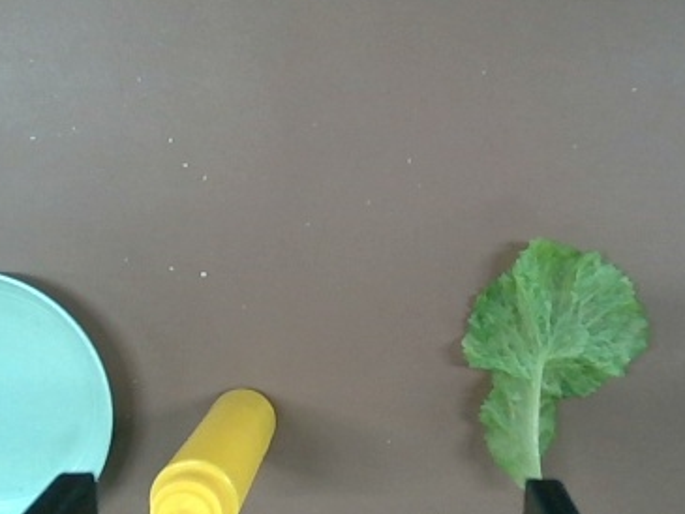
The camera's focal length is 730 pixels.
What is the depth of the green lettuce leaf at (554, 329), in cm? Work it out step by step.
True size ≈ 14.1 cm
Endpoints: (480, 422), (609, 263)
Apparent size = √((609 - 480)² + (422 - 263)²) = 205 px
Depth = focal length · true size / apparent size = 730 · 14.1 / 205 = 50.2 cm
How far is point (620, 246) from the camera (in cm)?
50.5
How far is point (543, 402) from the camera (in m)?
0.499
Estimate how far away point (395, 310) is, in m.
0.512
